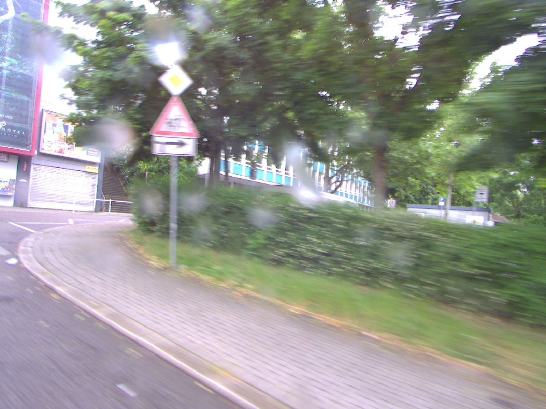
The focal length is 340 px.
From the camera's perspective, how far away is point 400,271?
5.61 metres

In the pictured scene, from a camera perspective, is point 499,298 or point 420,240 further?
point 420,240

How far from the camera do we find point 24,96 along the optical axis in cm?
2148

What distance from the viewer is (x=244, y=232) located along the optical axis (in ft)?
24.3

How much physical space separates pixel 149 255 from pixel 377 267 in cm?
486

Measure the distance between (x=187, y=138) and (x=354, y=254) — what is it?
3.77 meters

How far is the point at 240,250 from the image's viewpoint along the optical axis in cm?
750

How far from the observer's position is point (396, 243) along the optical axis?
18.3 ft

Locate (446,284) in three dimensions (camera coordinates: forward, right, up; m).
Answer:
(5.17, 2.71, -1.20)

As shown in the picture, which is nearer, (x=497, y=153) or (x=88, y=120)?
(x=497, y=153)

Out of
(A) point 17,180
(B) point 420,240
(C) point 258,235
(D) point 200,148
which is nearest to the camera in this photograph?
(B) point 420,240

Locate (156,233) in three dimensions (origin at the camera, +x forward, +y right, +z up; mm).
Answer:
(9534, -3271, -802)

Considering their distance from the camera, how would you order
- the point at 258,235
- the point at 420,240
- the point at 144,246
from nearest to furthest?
1. the point at 420,240
2. the point at 258,235
3. the point at 144,246

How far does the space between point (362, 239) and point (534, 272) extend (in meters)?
2.53

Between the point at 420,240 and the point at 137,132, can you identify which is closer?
the point at 420,240

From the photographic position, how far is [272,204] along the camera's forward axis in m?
6.84

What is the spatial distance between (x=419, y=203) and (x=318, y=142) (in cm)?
3010

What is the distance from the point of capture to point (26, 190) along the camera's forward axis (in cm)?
2240

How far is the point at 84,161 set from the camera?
81.3 feet

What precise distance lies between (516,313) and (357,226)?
2565 mm

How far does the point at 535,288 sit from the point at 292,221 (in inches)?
154

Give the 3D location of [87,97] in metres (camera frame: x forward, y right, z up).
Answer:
(7.56, -4.08, 2.27)

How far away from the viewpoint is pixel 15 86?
2117 centimetres
